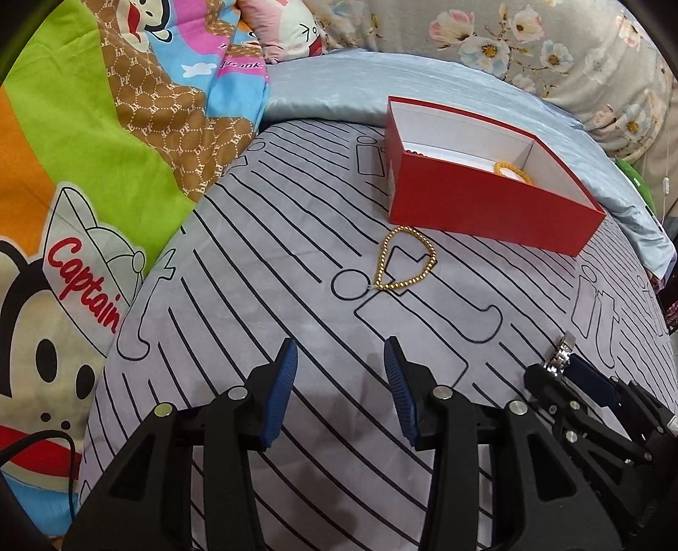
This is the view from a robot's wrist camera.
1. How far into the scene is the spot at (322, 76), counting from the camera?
428 mm
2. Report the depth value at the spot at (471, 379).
134 mm
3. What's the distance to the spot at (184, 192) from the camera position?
266 mm
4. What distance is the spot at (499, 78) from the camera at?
719 mm
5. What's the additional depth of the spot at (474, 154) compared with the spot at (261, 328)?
156 mm
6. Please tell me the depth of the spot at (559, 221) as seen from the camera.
171 mm
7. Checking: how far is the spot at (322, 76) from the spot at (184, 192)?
384 mm
